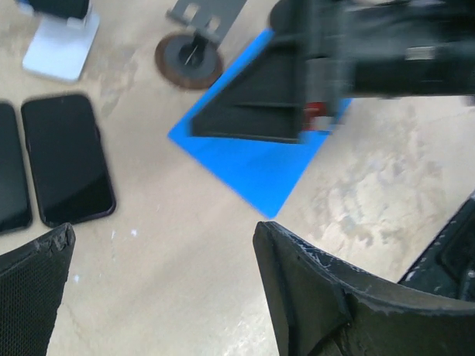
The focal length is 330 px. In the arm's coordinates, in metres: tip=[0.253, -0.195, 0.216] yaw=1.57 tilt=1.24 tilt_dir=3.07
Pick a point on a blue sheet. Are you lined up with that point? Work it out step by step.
Blue sheet: at (249, 167)
Where the gripper would land, going straight down: (137, 276)
Offset right in the image ≈ 0.128 m
Offset up in the image ≈ 0.130 m
Image right, in the arm's axes = (cos(yaw), sin(yaw)) = (cos(1.57), sin(1.57)) = (0.001, 1.000)
Image up, in the arm's axes = (-sin(yaw), cos(yaw)) = (-1.000, 0.001)
Move = offset right × image right + offset up × image up = 0.128 × (0.001, 1.000) + 0.130 × (-1.000, 0.001) = (-0.130, 0.128) m
New position = tip + move = (0.253, -0.195) + (-0.130, 0.128) = (0.123, -0.067) m
Length of the move = √((-0.130)² + 0.128²) = 0.182 m
Lined up (within 0.02 m)? 0.182 ≥ 0.02, so no
